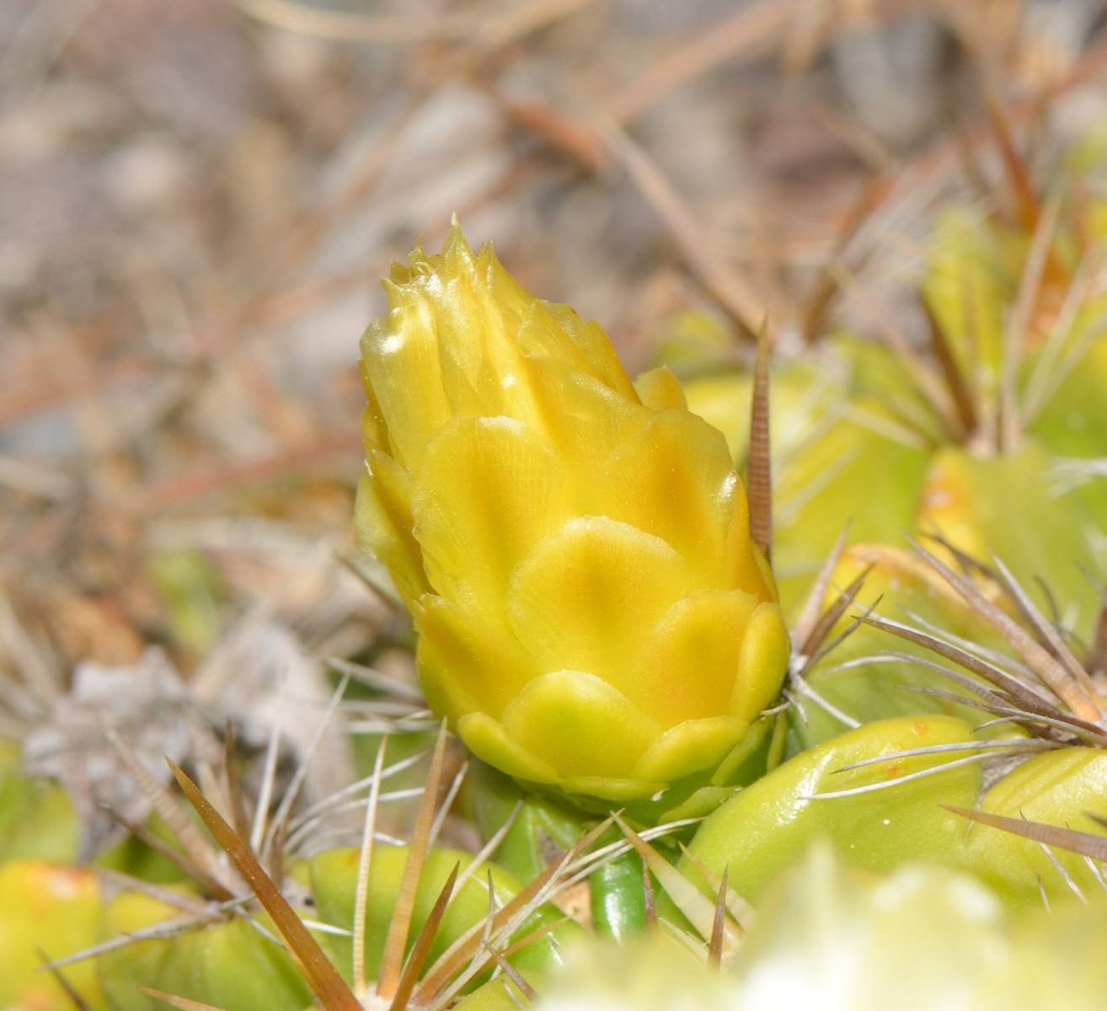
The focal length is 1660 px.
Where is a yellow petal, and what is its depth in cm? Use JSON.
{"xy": [485, 508], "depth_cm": 10.0}
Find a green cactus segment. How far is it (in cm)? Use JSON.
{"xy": [430, 883], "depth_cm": 11.1}
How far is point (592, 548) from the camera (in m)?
0.10
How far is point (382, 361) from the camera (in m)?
0.10
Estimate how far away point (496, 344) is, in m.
0.10
